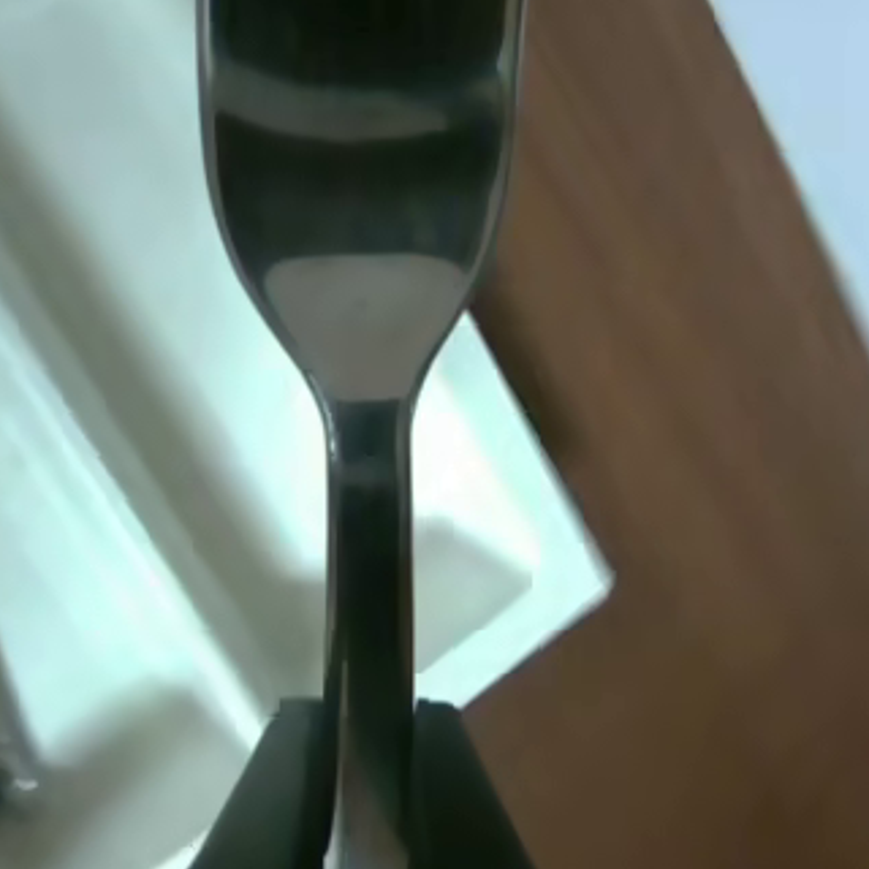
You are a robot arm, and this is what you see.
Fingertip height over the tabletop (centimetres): 20
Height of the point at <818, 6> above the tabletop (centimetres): 5
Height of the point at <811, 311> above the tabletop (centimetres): 0
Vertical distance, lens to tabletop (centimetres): 29
